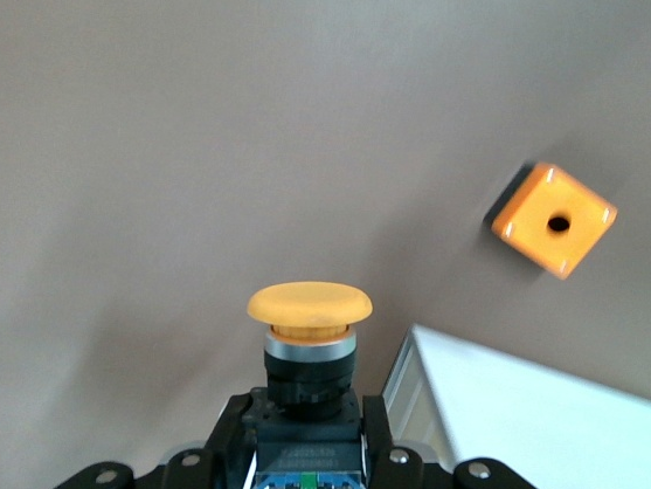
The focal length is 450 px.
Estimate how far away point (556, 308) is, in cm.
50.1
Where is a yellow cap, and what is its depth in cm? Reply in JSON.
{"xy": [300, 310], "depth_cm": 14.5}
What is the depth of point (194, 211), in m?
0.48
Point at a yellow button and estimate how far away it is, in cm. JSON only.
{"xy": [552, 218], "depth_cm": 41.6}
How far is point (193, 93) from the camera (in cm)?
45.0
